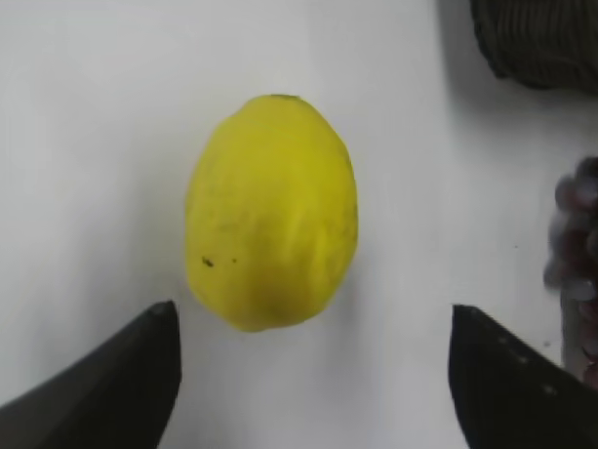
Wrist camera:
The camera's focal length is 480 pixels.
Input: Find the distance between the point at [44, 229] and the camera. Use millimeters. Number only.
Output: 181
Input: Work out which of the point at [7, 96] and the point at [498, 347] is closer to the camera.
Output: point at [498, 347]
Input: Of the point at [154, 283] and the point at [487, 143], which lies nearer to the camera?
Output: point at [154, 283]
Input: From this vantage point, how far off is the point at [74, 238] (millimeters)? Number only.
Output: 184
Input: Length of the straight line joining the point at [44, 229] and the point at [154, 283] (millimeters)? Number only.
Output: 45
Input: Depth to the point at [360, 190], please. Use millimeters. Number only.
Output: 211
